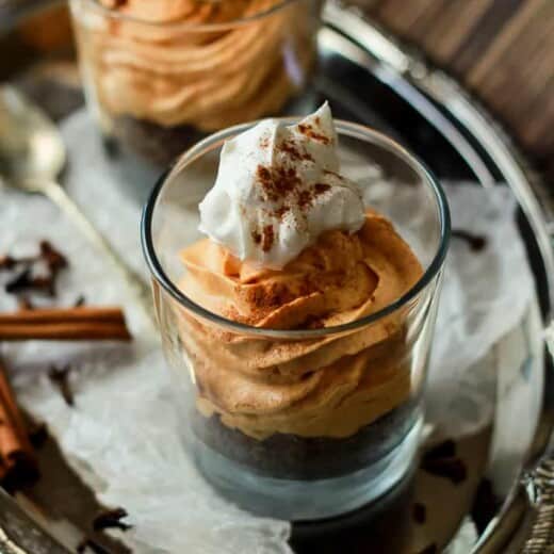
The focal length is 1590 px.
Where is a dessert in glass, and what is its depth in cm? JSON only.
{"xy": [298, 309], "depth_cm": 37.0}
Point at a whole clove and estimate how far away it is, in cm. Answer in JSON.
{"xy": [444, 462], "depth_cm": 41.5}
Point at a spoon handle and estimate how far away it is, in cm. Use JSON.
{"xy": [102, 246], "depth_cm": 48.3}
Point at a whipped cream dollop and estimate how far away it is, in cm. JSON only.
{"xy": [280, 191], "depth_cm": 37.4}
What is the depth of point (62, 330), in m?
0.448
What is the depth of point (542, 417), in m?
0.418
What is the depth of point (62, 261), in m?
0.478
